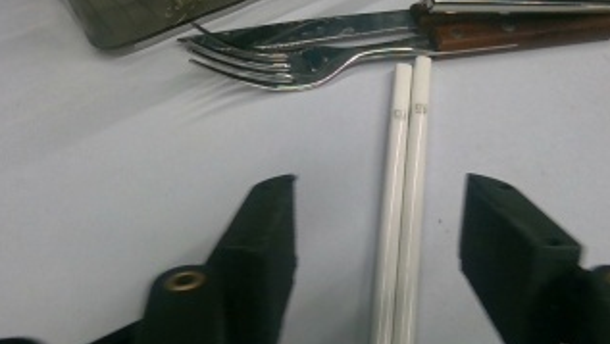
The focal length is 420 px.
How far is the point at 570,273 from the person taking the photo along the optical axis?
6.6 centimetres

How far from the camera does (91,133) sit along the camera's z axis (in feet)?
0.543

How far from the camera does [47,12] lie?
203 mm

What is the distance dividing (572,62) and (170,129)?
0.184 m

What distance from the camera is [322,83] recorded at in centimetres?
17.9

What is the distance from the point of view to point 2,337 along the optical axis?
0.127m

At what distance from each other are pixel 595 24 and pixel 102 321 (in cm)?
23.9

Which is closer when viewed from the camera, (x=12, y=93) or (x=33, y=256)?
(x=33, y=256)

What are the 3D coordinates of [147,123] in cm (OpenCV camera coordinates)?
(-6.1, -1.9, 16.8)

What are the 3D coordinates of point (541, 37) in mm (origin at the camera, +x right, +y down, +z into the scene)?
(111, -63, 187)

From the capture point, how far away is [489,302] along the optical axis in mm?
83

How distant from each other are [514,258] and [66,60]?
0.190m

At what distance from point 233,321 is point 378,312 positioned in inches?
2.68

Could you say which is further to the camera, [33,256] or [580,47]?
[580,47]

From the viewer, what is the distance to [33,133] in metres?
0.166

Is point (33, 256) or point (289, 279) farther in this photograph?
point (33, 256)

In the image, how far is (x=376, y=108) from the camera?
0.568ft

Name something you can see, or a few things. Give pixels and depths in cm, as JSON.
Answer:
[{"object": "white chopsticks", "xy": [401, 239], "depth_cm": 14.3}]
